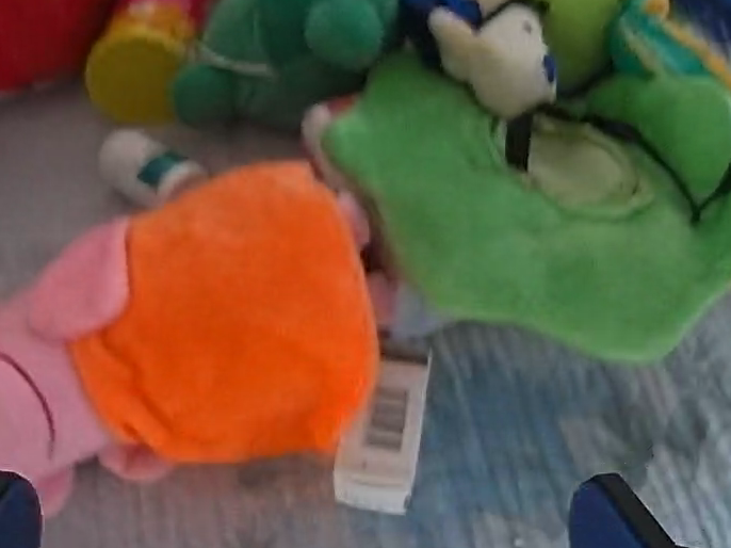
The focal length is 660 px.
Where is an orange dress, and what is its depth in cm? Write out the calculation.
Pixel: (243, 341)
Edge pixels: (72, 359), (367, 290)
Apparent size = sqrt((367 - 72)**2 + (359 - 290)**2) = 303 px
Real size ~ 9.7 cm
Distance = focal length * real size / apparent size = 660 * 9.7 / 303 = 21.1 cm
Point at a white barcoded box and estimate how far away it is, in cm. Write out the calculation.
Pixel: (379, 447)
Edge pixels: (353, 422), (421, 433)
Apparent size = sqrt((421 - 353)**2 + (433 - 422)**2) = 69 px
Real size ~ 2.6 cm
Distance = focal length * real size / apparent size = 660 * 2.6 / 69 = 24.9 cm
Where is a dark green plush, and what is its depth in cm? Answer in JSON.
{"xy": [586, 250], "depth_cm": 23.7}
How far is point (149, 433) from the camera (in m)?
0.217
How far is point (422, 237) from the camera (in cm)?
23.4
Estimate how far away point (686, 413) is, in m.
0.263
